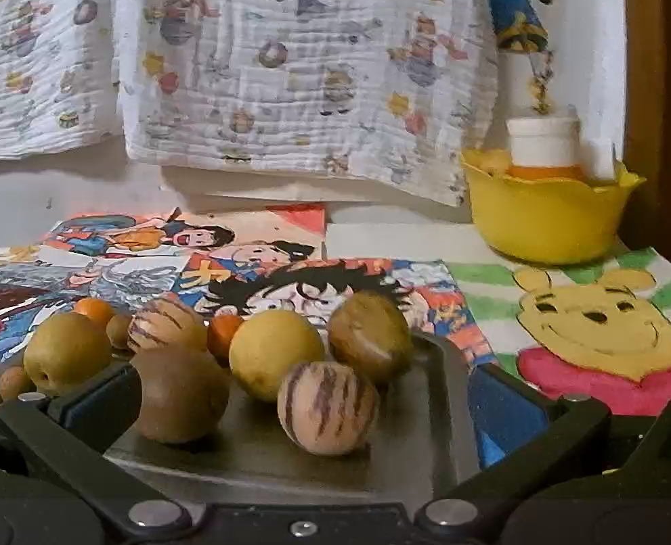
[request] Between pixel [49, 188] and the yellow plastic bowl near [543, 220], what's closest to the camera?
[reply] The yellow plastic bowl near [543, 220]
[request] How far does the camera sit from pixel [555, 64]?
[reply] 59.5 centimeters
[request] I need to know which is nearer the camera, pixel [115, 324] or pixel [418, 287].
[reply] Pixel [115, 324]
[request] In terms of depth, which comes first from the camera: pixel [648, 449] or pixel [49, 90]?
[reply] Pixel [648, 449]
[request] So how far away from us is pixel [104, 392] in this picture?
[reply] 10.5 centimeters
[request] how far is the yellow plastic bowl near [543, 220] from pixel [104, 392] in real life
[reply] 44.9 centimeters
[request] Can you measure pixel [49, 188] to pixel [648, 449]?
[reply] 75.6 centimeters
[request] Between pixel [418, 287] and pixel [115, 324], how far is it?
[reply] 26.1 centimeters
